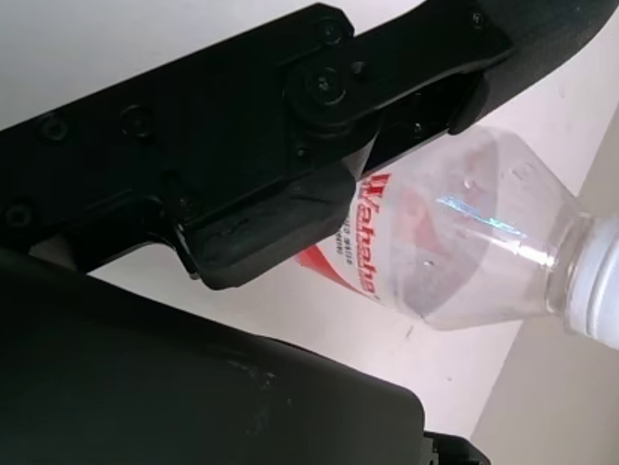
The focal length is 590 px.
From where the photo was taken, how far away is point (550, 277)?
143 millimetres

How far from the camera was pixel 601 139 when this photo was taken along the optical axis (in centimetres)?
57.9

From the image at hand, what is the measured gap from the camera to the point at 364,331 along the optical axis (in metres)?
0.371

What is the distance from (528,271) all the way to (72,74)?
0.515 ft

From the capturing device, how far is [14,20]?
188mm

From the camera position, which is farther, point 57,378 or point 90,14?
point 90,14

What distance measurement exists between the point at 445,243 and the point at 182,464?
4.04 inches

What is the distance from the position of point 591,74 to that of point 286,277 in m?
0.373

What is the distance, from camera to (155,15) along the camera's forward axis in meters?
0.216

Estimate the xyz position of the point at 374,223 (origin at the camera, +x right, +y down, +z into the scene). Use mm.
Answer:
(18, -2, 159)

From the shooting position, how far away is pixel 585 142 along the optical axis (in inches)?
21.48

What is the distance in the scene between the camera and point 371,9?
0.953ft

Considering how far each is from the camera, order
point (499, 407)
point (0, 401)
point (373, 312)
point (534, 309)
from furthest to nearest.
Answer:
point (499, 407) > point (373, 312) > point (534, 309) > point (0, 401)

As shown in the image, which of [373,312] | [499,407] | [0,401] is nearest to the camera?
[0,401]

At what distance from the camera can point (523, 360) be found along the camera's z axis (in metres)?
0.572

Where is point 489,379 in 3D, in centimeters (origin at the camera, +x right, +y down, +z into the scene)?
(17.6, 14.4, 56.0)

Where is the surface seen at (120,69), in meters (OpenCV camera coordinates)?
(-0.064, -0.056, 0.214)

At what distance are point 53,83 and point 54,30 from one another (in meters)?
0.016

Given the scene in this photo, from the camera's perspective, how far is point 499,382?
575 millimetres

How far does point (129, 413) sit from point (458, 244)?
10.7 centimetres

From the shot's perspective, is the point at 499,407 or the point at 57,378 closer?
the point at 57,378

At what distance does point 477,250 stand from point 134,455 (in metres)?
0.109

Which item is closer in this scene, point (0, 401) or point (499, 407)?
point (0, 401)
